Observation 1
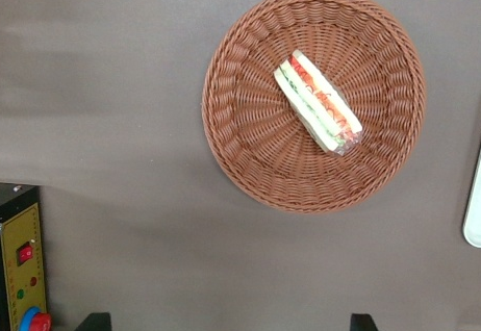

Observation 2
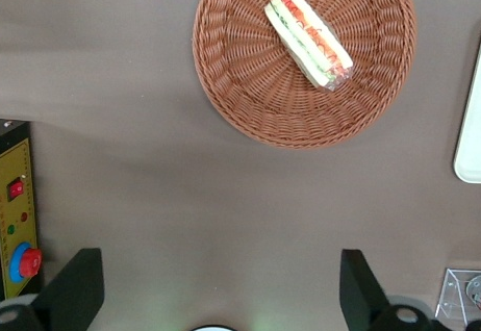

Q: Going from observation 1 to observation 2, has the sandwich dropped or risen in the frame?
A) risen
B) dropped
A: A
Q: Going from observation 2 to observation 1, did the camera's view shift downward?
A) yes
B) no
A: B
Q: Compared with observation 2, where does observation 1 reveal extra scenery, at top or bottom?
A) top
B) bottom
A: A
